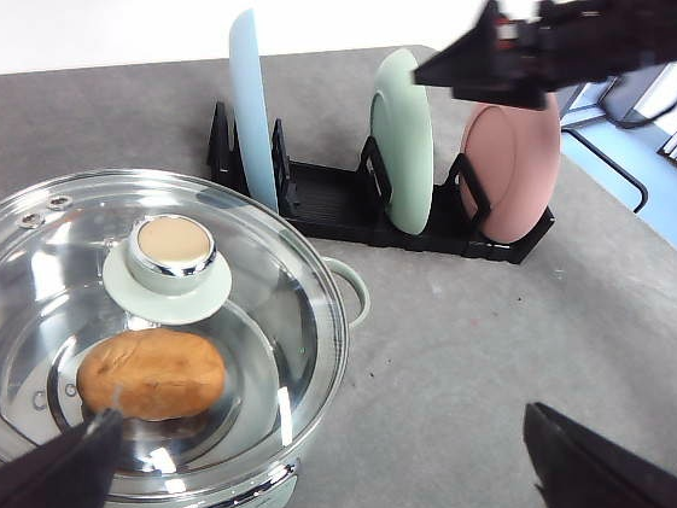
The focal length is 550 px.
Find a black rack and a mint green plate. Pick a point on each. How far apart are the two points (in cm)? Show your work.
Black rack: at (328, 202), depth ≈ 67.6 cm
Mint green plate: at (401, 120), depth ≈ 52.3 cm
Difference in the image plane ≈ 8.8 cm
Depth difference = 67.6 − 52.3 = 15.3 cm
Distance = √(difference in the image plane² + depth difference²) = √(8.8² + 15.3²) = 17.7 cm
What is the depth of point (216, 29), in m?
0.802
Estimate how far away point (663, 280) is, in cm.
80.1
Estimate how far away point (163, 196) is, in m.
0.411
